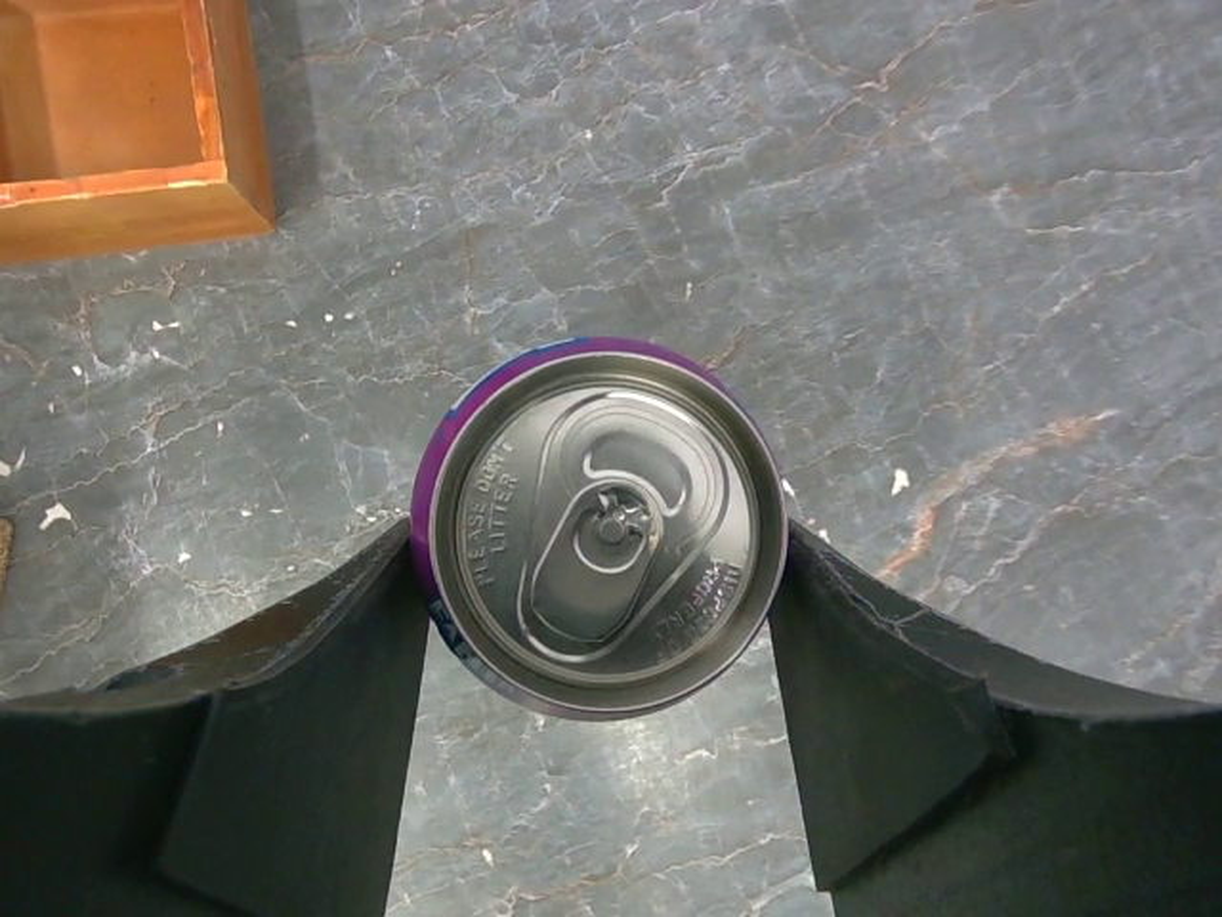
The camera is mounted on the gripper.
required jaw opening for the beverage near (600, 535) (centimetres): 6.0
